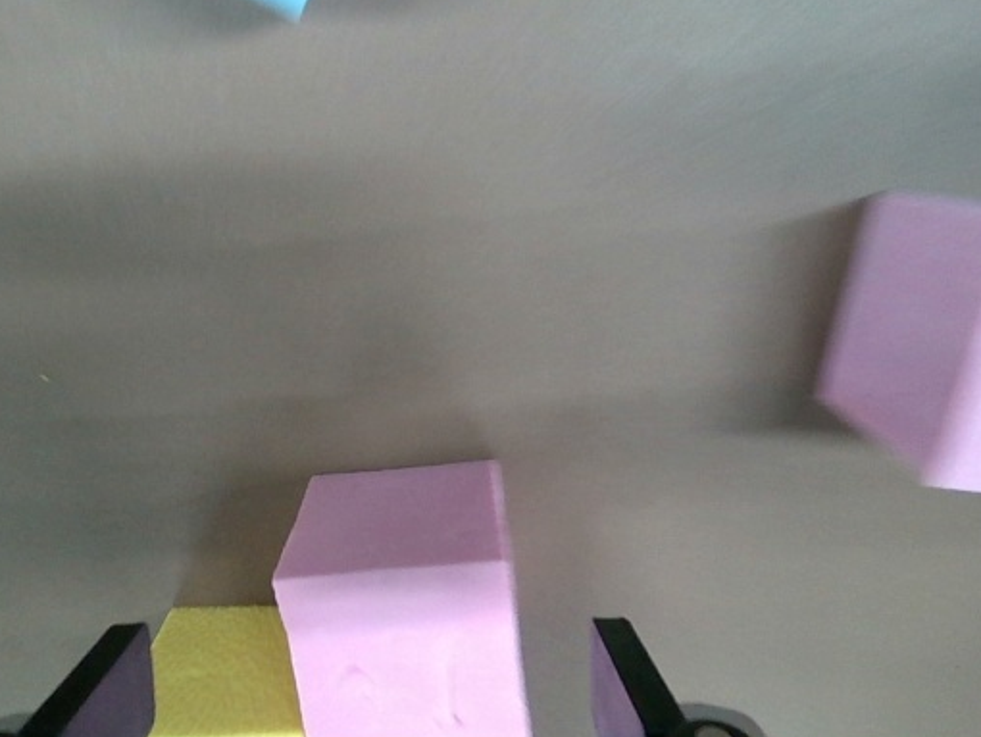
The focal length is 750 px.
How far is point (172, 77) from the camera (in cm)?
20.8
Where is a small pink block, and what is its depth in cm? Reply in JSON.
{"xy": [928, 368], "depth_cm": 17.8}
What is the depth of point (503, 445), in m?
0.238
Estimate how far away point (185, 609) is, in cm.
26.4
